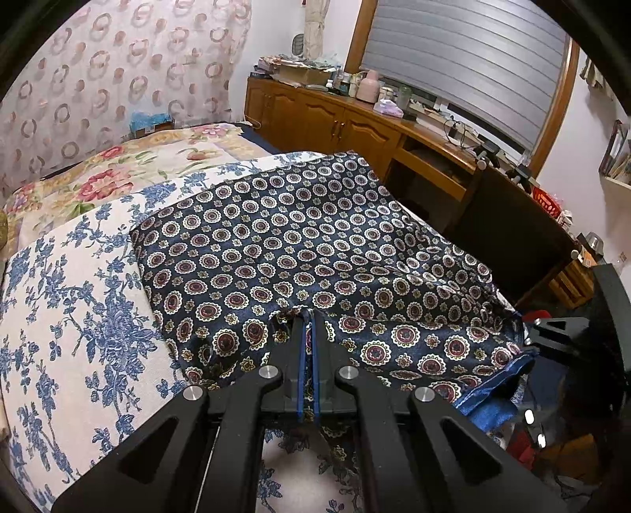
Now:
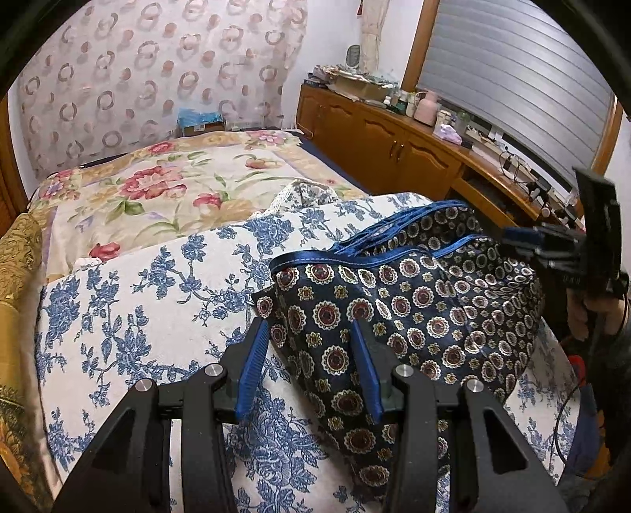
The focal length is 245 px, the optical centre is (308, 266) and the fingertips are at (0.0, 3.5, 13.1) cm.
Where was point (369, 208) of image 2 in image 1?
[251, 166]
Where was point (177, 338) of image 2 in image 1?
[80, 269]
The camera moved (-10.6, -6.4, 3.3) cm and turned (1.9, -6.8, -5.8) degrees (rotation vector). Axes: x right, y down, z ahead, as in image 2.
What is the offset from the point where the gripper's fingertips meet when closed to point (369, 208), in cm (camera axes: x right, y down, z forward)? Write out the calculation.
In image 1: (251, 166)
Lens distortion: too large to triangulate
Depth by eye ≈ 29.6 cm
Right of the camera ≈ 7.6 cm
Down from the camera ≈ -7.2 cm
Offset = (right, down, depth) - fingertips = (7.6, -7.2, 29.6) - (0.0, 3.5, 13.1) = (7.6, -10.7, 16.5) cm
Would closing now pinch that exact spot? no
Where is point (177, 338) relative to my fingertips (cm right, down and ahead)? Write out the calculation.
In image 1: (80, 269)
Lens distortion: too large to triangulate
Depth by eye ≈ 15.0 cm
Right of the camera ≈ -9.3 cm
Down from the camera ≈ 5.2 cm
Offset = (right, down, depth) - fingertips = (-9.3, 5.2, 15.0) - (0.0, 3.5, 13.1) = (-9.3, 1.7, 1.9) cm
Would closing now pinch that exact spot? no
